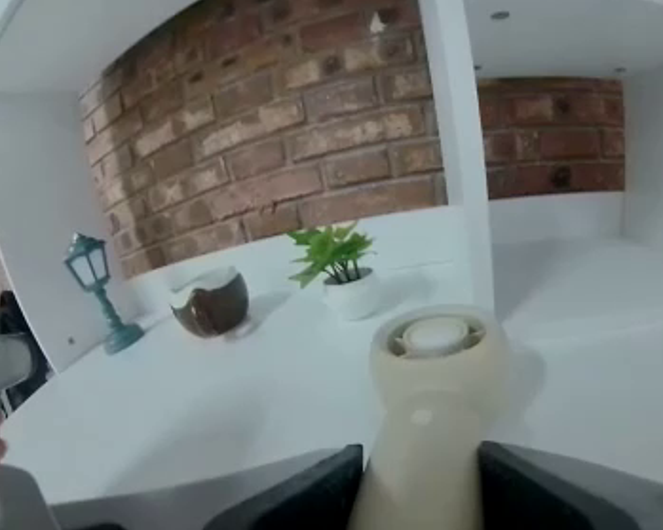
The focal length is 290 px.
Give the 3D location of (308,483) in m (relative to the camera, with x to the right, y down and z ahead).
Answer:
(-0.010, 0.061, 0.070)

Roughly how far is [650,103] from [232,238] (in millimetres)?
721

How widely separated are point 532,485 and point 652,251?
40.6 cm

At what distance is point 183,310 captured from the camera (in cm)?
35.1

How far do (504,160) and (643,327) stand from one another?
35.9 centimetres

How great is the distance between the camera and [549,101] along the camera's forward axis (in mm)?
357

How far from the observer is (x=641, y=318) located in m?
0.144

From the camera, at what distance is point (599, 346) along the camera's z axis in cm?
14.3

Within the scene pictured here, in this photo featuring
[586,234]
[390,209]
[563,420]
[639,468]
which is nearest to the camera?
[639,468]

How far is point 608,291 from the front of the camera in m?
0.186

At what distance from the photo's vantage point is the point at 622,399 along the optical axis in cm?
10.1

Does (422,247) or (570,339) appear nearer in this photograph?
(570,339)

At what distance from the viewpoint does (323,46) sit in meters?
0.446

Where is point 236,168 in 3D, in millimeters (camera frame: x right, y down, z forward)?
(-183, -182, 559)

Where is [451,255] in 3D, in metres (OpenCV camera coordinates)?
(0.173, -0.017, 0.398)

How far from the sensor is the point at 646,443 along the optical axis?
0.232 feet

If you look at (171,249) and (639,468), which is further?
(171,249)

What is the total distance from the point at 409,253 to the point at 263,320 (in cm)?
22.7

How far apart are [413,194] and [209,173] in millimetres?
395

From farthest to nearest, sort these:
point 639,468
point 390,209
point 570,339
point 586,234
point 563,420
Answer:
point 390,209
point 586,234
point 570,339
point 563,420
point 639,468

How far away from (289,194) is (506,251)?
38.6cm

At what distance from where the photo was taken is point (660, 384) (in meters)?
0.093

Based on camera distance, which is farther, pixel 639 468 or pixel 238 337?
pixel 238 337
